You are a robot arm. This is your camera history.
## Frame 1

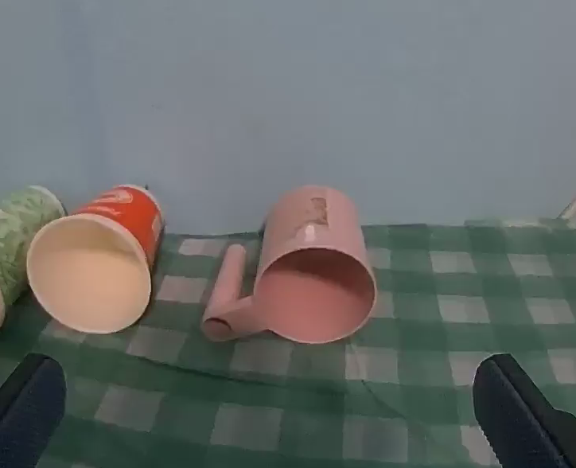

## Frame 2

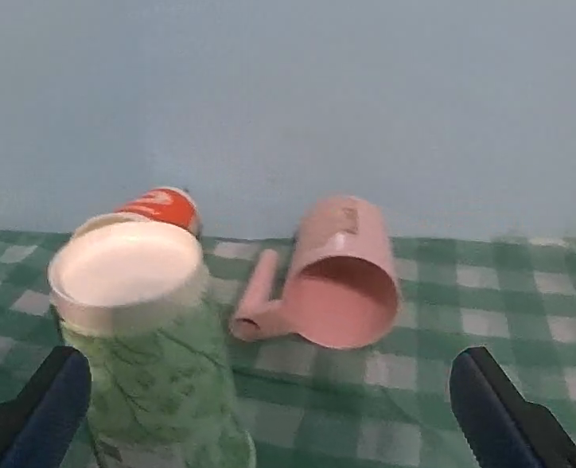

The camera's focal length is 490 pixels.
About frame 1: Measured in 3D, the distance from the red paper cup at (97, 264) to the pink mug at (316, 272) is 6.7 inches.
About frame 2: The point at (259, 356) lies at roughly 12.5 inches from the camera.
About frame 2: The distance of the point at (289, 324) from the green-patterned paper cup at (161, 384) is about 6.1 inches.
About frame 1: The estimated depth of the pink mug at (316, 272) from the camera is 14.1 inches.
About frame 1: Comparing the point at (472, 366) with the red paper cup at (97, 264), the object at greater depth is the red paper cup at (97, 264).
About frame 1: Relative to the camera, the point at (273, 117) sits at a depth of 14.8 inches.
